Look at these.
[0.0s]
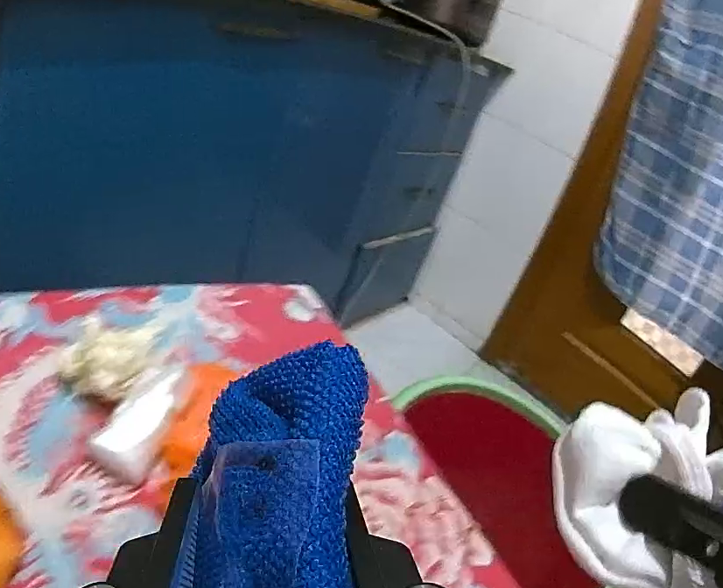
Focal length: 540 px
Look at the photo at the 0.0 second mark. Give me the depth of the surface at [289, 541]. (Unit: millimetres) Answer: 80mm
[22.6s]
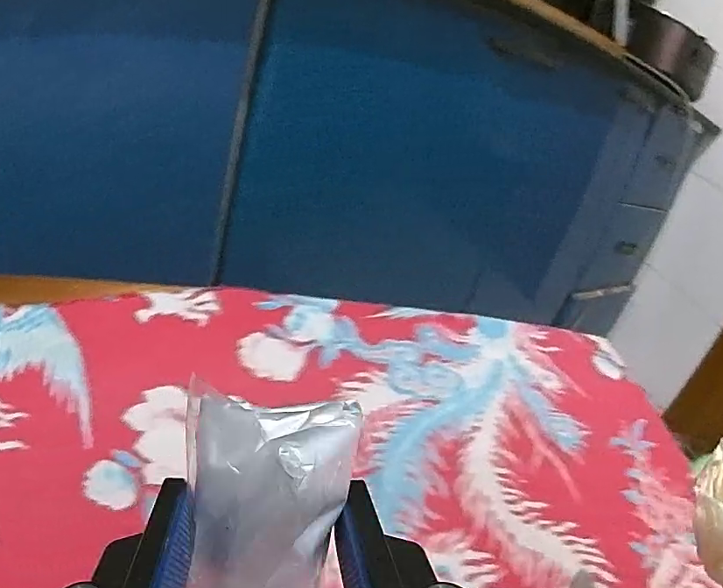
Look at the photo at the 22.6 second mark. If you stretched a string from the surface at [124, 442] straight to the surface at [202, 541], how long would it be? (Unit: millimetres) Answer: 140mm
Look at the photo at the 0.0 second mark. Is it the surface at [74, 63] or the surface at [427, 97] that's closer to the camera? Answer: the surface at [74, 63]
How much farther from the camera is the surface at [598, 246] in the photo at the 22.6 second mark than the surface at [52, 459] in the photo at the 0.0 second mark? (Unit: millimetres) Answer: 844mm
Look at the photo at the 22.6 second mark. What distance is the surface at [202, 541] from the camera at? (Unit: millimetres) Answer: 98mm
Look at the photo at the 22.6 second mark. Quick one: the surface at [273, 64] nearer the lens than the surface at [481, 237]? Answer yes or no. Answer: yes
